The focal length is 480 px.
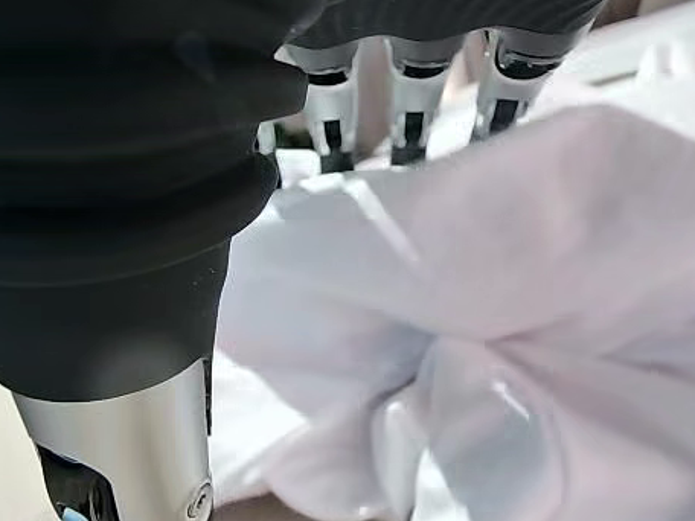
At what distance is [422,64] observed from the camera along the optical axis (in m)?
0.144

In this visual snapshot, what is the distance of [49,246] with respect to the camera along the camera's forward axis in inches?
1.99

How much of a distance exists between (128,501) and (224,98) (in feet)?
0.204

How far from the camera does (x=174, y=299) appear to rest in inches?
2.55

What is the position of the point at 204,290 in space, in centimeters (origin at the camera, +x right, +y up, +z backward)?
(-2.0, -0.4, -6.8)

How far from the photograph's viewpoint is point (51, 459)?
7.0 cm

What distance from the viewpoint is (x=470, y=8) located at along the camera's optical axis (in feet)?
0.355

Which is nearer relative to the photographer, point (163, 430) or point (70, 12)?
point (70, 12)

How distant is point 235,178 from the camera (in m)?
0.062

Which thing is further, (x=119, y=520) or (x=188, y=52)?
(x=119, y=520)

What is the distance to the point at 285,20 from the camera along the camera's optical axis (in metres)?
0.058

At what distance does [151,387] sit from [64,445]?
0.016 meters

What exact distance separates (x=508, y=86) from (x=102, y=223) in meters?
0.131

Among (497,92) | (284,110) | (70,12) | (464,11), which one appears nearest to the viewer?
(70,12)

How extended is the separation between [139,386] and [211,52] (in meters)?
0.045

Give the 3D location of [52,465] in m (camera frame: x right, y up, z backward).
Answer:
(-0.045, -0.031, -0.070)

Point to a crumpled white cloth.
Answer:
(570, 337)

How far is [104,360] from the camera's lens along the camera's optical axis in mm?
63
